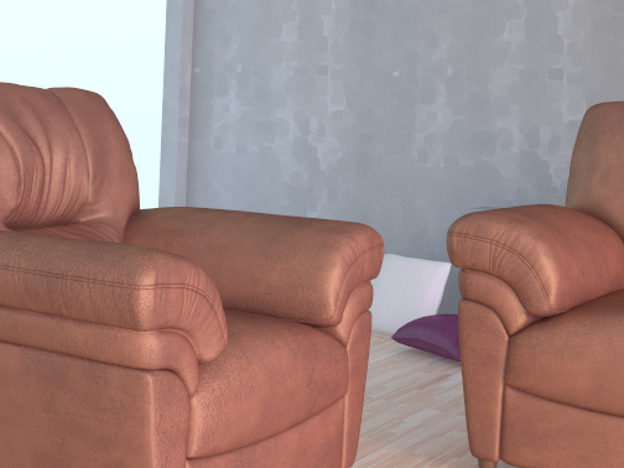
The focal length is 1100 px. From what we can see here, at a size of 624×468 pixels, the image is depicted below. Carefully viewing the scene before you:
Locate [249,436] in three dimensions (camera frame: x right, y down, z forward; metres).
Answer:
(-0.12, 0.40, 2.17)

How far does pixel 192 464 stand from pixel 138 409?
19 centimetres

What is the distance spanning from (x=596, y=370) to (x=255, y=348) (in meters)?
0.85

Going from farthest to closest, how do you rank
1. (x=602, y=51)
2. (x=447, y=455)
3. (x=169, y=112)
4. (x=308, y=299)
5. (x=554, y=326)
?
(x=169, y=112) → (x=602, y=51) → (x=447, y=455) → (x=554, y=326) → (x=308, y=299)

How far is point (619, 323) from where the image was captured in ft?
8.48

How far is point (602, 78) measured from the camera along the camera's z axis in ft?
14.1

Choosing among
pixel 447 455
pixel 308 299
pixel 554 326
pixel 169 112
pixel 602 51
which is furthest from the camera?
pixel 169 112

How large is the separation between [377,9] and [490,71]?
59 cm

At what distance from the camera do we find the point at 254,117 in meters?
5.08

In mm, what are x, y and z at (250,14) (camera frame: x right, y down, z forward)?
(-284, -1022, 5058)

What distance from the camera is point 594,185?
3288 mm

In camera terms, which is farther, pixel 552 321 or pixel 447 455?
pixel 447 455

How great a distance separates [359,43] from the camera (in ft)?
15.7

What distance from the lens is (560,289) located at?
8.70ft

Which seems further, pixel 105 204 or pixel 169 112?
pixel 169 112

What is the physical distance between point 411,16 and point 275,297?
245 cm

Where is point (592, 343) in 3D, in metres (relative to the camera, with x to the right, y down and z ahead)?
(0.64, 0.25, 2.59)

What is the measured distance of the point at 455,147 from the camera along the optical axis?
15.1 ft

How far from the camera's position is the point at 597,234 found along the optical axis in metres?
3.07

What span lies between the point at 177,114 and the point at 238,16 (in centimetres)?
55

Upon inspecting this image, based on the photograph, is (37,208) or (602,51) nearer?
(37,208)

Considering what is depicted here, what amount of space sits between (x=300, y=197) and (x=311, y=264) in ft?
8.27

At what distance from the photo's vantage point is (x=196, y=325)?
1990 millimetres
